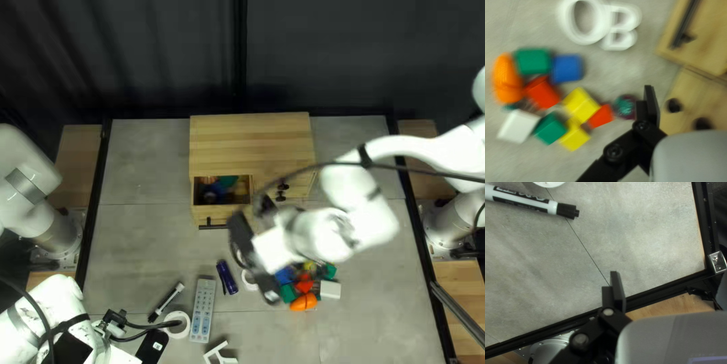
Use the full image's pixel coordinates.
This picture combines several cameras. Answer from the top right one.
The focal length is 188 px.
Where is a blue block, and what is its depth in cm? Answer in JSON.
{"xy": [567, 68], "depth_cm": 27.9}
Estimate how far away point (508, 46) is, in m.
0.264
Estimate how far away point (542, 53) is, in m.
0.258
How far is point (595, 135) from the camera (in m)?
0.388
